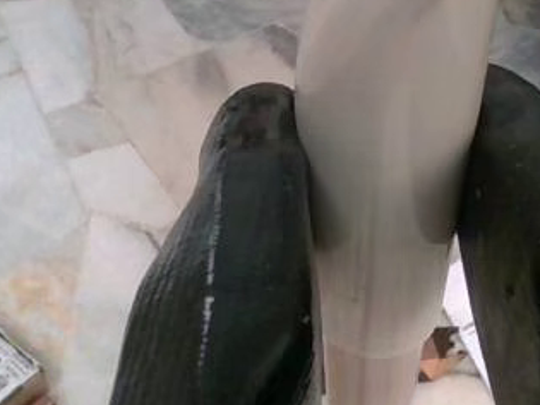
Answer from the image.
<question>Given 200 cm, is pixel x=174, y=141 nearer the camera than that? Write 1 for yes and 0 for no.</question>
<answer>1</answer>
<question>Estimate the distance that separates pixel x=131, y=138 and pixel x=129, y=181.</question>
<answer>about 10 cm</answer>
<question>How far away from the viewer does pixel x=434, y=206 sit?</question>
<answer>about 9 cm</answer>
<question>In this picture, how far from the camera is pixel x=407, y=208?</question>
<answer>about 8 cm</answer>
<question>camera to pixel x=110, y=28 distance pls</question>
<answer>about 133 cm</answer>
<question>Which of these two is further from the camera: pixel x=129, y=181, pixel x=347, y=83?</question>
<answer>pixel x=129, y=181</answer>
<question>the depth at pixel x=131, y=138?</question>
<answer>about 112 cm</answer>
